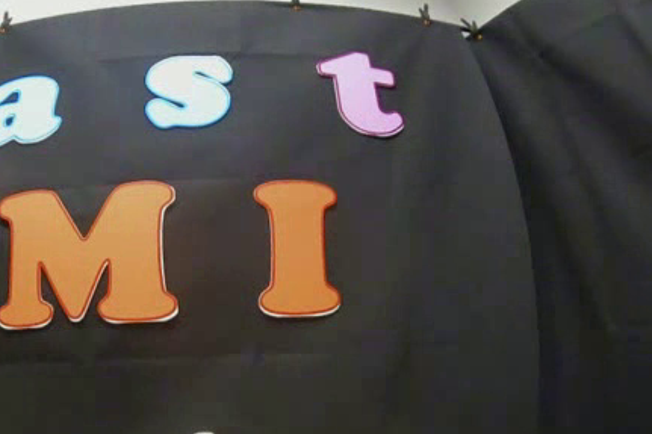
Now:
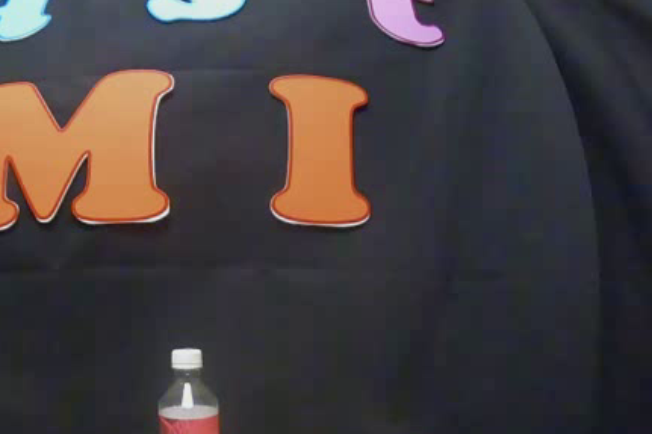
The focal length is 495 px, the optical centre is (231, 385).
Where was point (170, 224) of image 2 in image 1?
[179, 322]
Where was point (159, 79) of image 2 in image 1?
[162, 191]
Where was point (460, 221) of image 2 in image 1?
[416, 301]
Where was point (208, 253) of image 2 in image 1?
[210, 344]
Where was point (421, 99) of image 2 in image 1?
[384, 184]
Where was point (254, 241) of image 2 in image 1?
[247, 332]
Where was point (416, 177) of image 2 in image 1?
[378, 266]
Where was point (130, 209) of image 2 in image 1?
[146, 310]
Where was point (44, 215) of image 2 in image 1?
[75, 315]
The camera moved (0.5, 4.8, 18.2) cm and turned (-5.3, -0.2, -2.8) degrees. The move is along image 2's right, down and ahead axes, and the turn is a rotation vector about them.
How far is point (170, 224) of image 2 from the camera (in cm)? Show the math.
In image 1: (179, 322)
Lens distortion: too large to triangulate
Depth ≈ 66.7 cm
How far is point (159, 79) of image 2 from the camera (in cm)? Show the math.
In image 1: (162, 191)
Lens distortion: too large to triangulate
Depth ≈ 62.4 cm
